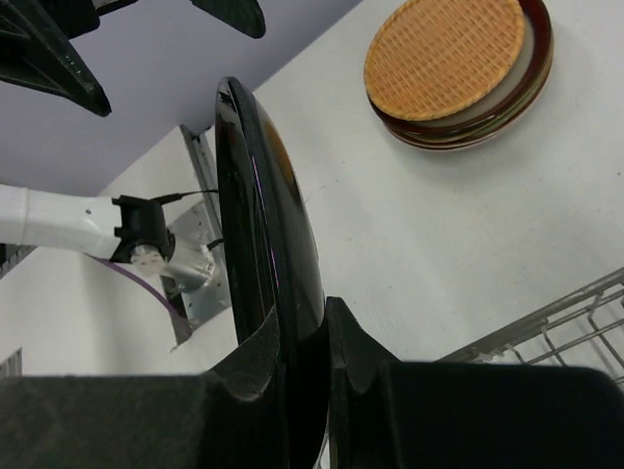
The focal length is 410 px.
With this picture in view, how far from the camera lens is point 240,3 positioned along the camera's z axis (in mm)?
200

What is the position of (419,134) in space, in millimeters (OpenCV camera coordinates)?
(120, -111, 454)

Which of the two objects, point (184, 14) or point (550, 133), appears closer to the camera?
point (550, 133)

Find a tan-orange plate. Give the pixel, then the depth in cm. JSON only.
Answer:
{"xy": [446, 49], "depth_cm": 44.8}

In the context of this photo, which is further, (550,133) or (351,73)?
(351,73)

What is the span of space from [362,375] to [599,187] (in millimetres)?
442

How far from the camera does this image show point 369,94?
48.3 cm

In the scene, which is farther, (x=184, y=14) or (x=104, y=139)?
(x=104, y=139)

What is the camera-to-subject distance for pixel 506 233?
1.434 ft

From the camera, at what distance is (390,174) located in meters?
0.53

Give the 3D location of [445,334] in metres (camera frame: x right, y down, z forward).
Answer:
(0.144, 0.107, 0.435)

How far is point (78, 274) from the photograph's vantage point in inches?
30.92

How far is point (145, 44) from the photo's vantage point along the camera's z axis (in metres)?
0.64

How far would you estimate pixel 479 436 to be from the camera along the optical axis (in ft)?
0.10

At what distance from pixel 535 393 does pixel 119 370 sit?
28.69 inches

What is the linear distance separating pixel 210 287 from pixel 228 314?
5.3 centimetres

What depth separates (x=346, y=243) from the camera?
527 millimetres
